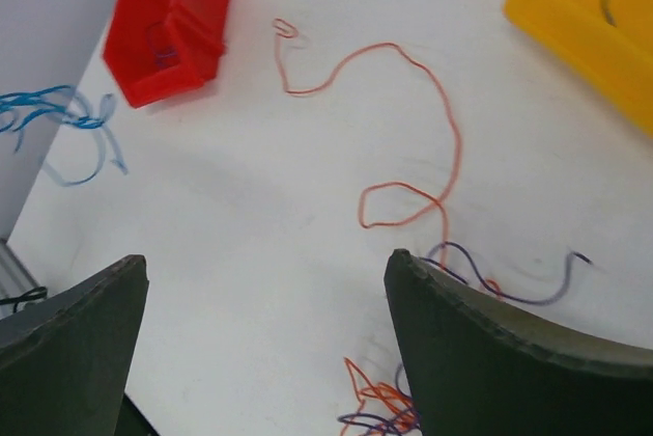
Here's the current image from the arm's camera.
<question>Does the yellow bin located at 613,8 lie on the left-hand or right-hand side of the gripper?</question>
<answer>Right.</answer>
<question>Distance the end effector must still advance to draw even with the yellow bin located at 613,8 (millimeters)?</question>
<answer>181 mm.</answer>
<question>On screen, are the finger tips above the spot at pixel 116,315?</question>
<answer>Yes.</answer>
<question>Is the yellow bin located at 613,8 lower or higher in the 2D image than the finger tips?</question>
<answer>Higher.</answer>
